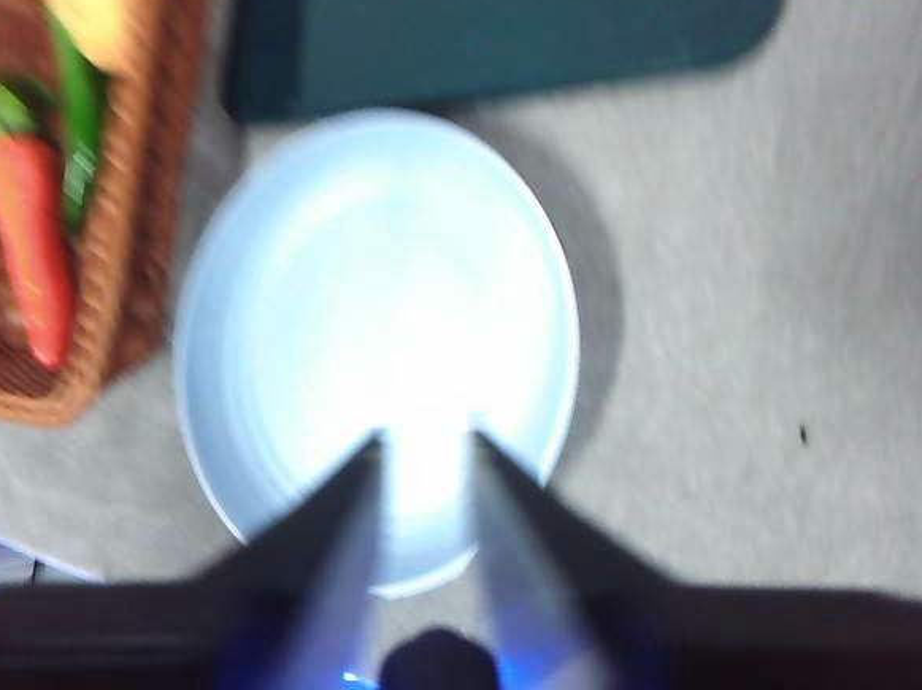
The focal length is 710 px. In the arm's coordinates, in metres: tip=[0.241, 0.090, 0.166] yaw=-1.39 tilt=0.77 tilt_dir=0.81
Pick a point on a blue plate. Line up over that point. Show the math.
Blue plate: at (386, 311)
Going straight down, the gripper lands at: (644, 476)
Offset right in the image ≈ -0.108 m
Offset up in the image ≈ 0.071 m
Image right, in the arm's axes = (cos(yaw), sin(yaw)) = (cos(-1.39), sin(-1.39)) = (0.180, -0.984)
Image up, in the arm's axes = (-sin(yaw), cos(yaw)) = (0.984, 0.180)
Move = offset right × image right + offset up × image up = -0.108 × (0.180, -0.984) + 0.071 × (0.984, 0.180) = (0.050, 0.119) m
New position = tip + move = (0.241, 0.090) + (0.050, 0.119) = (0.291, 0.209) m
Distance to move = √(0.050² + 0.119²) = 0.129 m
Lined up already (within 0.02 m)? 0.129 ≥ 0.02, so no
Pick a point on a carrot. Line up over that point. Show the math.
Carrot: at (24, 238)
Going straight down, the gripper lands at: (644, 476)
Offset right in the image ≈ -0.311 m
Offset up in the image ≈ 0.121 m
Image right, in the arm's axes = (cos(yaw), sin(yaw)) = (cos(-1.39), sin(-1.39)) = (0.180, -0.984)
Image up, in the arm's axes = (-sin(yaw), cos(yaw)) = (0.984, 0.180)
Move = offset right × image right + offset up × image up = -0.311 × (0.180, -0.984) + 0.121 × (0.984, 0.180) = (0.063, 0.328) m
New position = tip + move = (0.241, 0.090) + (0.063, 0.328) = (0.304, 0.418) m
Distance to move = √(0.063² + 0.328²) = 0.334 m
Lined up already (within 0.02 m)? 0.334 ≥ 0.02, so no
